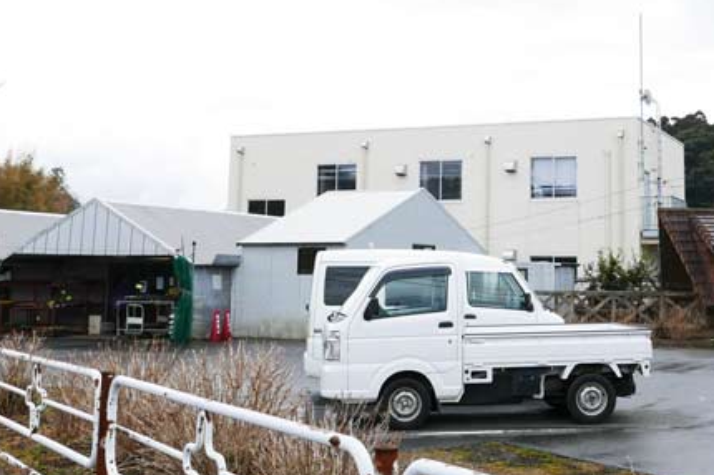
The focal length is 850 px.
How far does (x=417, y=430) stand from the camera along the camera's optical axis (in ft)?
31.4

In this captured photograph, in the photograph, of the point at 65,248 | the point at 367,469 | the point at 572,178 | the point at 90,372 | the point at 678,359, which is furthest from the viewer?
the point at 572,178

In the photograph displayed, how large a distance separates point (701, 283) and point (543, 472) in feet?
58.2

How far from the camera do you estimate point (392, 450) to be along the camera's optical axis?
2.35m

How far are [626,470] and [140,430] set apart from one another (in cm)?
410

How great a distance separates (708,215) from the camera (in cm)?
2483

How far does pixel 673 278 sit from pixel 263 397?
21.0 metres

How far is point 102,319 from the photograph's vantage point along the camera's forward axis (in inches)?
1118

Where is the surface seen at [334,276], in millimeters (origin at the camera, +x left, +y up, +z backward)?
(402, -698, -15183)

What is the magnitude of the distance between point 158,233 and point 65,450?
20.8 metres

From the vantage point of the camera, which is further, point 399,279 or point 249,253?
point 249,253

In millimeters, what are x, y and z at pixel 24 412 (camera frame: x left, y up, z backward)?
(3737, -1966, -9462)

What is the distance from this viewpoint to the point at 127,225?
2430 centimetres

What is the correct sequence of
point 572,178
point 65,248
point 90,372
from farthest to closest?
point 572,178
point 65,248
point 90,372

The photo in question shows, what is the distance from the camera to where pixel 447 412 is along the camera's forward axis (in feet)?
36.2

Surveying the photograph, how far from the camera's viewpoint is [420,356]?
965 cm

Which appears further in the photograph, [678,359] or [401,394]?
[678,359]

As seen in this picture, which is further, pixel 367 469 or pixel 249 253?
pixel 249 253

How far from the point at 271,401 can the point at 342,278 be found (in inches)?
322

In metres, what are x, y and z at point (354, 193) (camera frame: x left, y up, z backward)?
(0.08, 1.43, -27.71)

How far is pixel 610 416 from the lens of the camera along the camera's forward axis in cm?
1013

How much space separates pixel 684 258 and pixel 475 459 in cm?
1795

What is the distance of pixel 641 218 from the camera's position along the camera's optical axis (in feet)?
119
